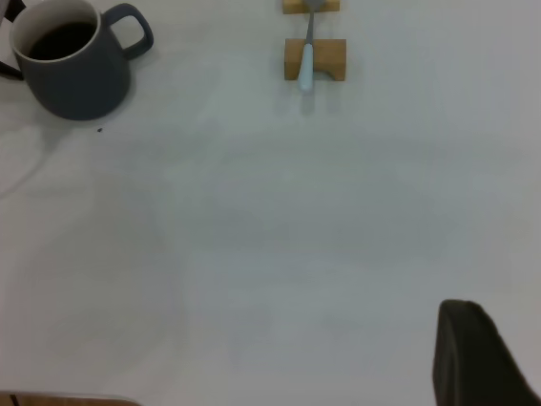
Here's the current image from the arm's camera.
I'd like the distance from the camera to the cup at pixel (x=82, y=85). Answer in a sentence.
In this image, the depth of the cup at pixel (x=82, y=85) is roughly 52.9 centimeters.

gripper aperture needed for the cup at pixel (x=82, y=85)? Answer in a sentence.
The width across the cup at pixel (x=82, y=85) works out to 10.3 centimeters.

